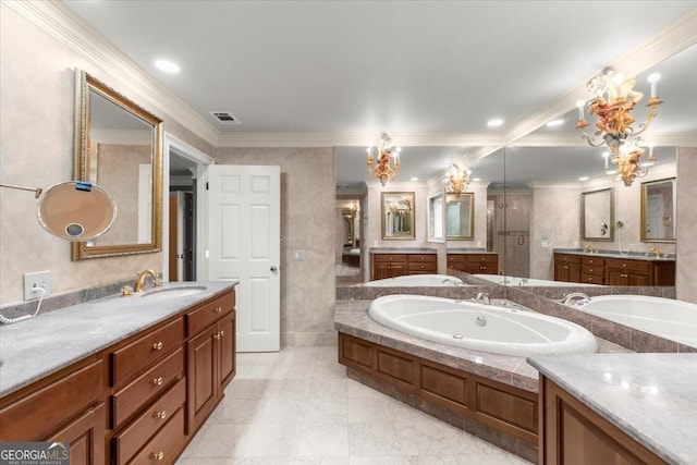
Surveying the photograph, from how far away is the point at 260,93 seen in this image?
8.26 feet

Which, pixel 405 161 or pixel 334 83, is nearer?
pixel 334 83

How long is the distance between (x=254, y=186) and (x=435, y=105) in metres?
2.00

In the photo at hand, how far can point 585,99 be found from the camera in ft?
7.61

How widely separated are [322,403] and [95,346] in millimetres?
1718

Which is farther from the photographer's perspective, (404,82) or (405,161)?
(405,161)

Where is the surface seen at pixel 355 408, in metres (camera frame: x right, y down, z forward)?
(0.05, 1.31, 2.28)

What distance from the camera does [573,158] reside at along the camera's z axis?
2643 millimetres

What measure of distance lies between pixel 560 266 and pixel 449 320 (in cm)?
109

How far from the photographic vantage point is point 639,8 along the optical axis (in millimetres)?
1554

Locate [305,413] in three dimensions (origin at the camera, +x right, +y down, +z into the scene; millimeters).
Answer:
(-312, 1312, 2223)

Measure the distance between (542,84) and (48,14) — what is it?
10.1 feet

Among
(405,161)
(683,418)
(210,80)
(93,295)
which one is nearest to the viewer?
(683,418)

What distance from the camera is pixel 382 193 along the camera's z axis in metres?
3.75

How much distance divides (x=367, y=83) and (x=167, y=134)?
66.9 inches

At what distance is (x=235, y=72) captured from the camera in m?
2.21

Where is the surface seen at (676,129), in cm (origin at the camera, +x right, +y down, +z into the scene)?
(192, -60, 179)

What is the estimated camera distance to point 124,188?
2.05 m

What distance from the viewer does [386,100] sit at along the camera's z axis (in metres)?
2.63

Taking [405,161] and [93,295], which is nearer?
[93,295]

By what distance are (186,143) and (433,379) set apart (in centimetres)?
288

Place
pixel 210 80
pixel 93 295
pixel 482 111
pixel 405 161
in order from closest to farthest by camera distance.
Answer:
1. pixel 93 295
2. pixel 210 80
3. pixel 482 111
4. pixel 405 161

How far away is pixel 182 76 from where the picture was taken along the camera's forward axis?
7.43ft
